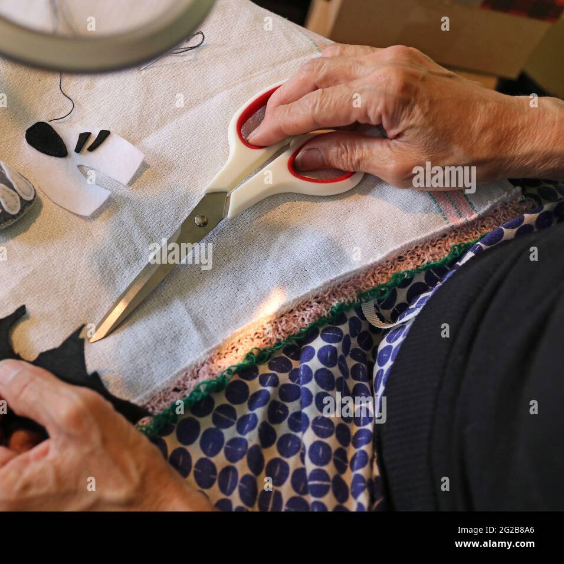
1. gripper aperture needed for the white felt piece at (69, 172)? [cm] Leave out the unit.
6.2
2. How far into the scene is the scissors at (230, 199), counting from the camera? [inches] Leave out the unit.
21.0
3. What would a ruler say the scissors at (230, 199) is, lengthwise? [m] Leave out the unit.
0.214
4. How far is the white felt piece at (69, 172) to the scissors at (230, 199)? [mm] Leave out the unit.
112
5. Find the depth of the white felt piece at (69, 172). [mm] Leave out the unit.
542
